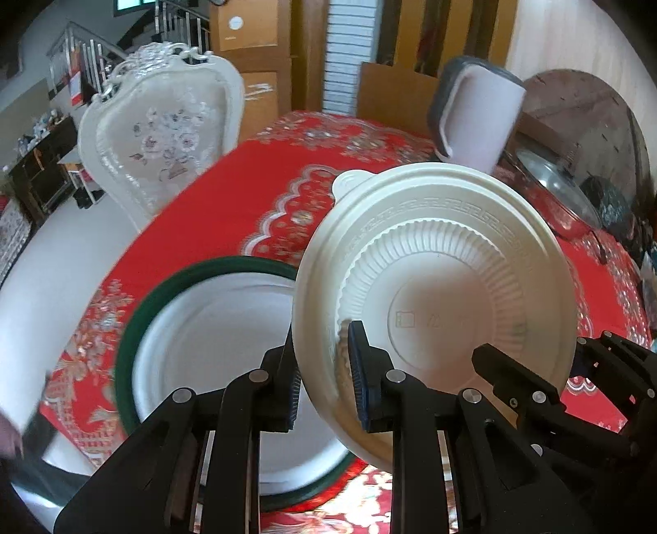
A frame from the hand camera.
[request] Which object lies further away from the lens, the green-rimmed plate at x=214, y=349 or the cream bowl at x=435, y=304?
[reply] green-rimmed plate
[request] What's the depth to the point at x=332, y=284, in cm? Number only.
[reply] 10.8
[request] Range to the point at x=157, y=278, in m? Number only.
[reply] 0.252
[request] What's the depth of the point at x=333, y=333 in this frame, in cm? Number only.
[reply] 10.9
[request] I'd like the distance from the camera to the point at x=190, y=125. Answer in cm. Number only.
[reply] 53.8
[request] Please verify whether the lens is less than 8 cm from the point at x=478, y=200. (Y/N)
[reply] N
